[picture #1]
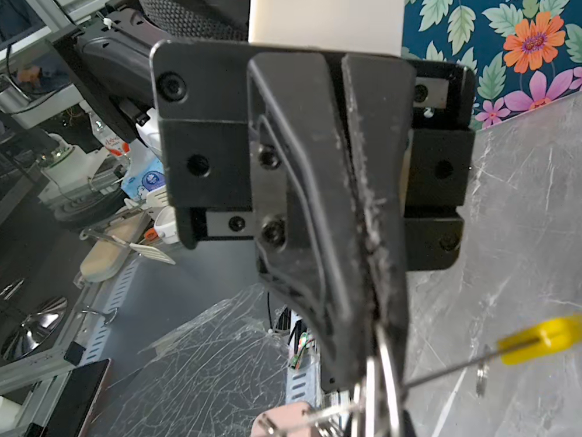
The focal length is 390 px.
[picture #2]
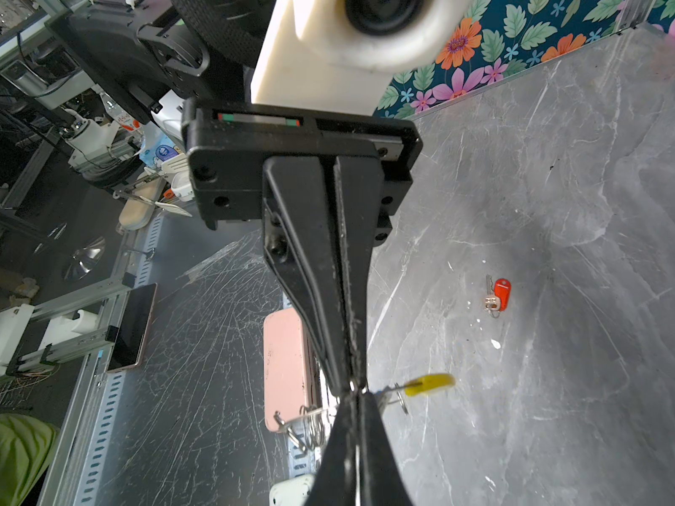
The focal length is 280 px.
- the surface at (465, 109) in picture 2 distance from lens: 59.3 cm
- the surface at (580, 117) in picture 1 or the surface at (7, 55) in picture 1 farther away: The surface at (7, 55) in picture 1
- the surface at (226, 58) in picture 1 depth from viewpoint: 11.4 cm
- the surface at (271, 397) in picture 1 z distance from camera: 48.5 cm
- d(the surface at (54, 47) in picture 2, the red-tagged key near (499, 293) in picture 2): 89.9 cm
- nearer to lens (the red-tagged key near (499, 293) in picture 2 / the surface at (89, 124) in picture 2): The red-tagged key near (499, 293) in picture 2
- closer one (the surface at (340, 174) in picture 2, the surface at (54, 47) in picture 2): The surface at (340, 174) in picture 2
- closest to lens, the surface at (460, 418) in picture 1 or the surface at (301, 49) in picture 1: The surface at (301, 49) in picture 1
